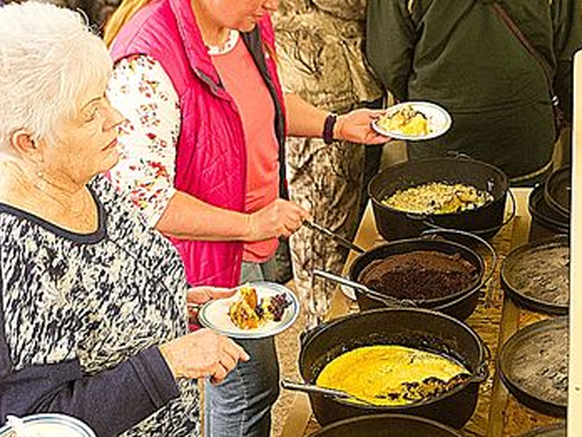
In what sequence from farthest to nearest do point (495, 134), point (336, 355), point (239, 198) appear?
point (495, 134)
point (239, 198)
point (336, 355)

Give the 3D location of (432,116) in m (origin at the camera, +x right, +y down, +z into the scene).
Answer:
(0.38, -0.27, 2.63)

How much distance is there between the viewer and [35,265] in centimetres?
153

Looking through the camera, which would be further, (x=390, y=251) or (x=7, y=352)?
(x=390, y=251)

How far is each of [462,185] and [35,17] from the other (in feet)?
4.06

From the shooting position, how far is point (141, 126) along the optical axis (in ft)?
6.71

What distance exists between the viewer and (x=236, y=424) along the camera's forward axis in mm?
2327

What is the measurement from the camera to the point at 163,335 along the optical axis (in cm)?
176

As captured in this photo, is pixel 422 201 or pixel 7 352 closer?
pixel 7 352

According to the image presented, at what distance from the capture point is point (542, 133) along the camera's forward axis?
2973mm

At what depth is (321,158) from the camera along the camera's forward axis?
3.27m

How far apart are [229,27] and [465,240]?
2.29ft

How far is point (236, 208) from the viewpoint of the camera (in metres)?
2.29

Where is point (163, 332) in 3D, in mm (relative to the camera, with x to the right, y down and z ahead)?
(-226, 201, 1756)

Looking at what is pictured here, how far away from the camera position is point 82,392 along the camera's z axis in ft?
5.18

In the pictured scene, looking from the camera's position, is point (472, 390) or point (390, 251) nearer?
point (472, 390)

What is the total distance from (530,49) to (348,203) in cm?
84

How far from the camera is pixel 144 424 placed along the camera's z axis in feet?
5.75

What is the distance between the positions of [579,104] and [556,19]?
101 cm

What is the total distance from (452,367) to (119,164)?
0.78 meters

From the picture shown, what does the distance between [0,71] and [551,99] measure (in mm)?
1905

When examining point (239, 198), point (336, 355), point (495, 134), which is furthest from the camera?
point (495, 134)

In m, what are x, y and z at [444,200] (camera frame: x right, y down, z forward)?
(0.37, -0.04, 2.39)
